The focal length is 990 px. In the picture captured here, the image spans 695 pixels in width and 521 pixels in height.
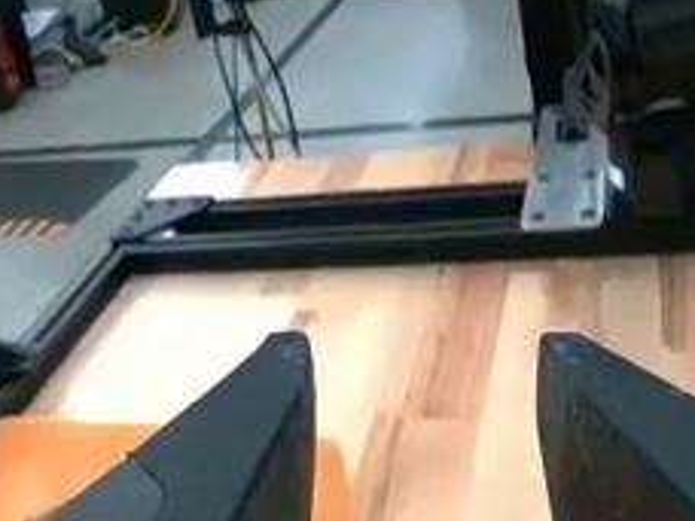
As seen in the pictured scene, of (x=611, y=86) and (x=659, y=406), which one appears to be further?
(x=611, y=86)

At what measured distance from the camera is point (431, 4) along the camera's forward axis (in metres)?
4.216

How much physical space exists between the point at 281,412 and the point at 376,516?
0.392 metres

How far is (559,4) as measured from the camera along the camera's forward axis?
0.914 m

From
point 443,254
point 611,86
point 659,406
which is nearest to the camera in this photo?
point 659,406

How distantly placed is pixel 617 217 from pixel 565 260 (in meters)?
0.041

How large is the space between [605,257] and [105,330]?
0.325 m

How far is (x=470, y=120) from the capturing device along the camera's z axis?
3.078 m

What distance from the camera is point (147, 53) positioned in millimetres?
4533

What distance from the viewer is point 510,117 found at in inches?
120.35

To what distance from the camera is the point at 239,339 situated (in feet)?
2.019

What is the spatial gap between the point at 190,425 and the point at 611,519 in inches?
1.43

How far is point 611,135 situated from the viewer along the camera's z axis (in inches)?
23.47

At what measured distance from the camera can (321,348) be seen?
588 mm

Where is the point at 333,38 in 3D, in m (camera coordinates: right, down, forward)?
(-0.057, -0.923, 4.045)

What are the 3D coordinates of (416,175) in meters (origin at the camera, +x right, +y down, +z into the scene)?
(0.052, -0.065, 0.750)

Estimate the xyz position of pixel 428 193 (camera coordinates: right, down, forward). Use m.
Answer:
(0.057, -0.048, 0.700)

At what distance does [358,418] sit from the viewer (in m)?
0.525

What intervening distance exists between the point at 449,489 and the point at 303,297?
210 millimetres

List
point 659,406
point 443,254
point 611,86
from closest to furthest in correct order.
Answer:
1. point 659,406
2. point 611,86
3. point 443,254

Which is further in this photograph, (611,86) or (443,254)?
(443,254)
